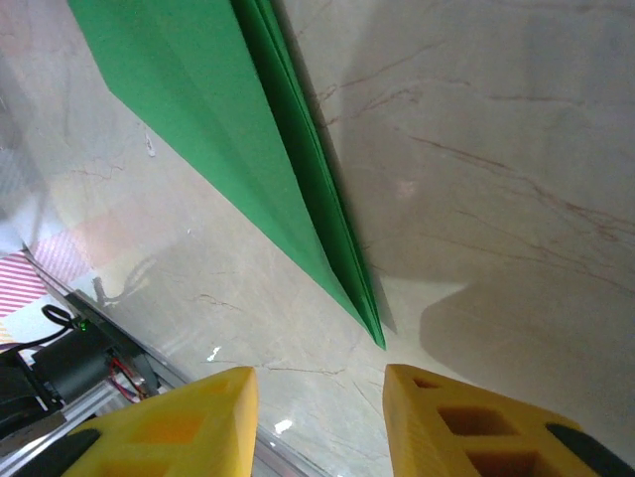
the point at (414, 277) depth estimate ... 0.088 metres.
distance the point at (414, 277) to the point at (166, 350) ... 0.247 metres.
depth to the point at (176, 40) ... 0.101 metres.
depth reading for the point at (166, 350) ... 0.285 metres.
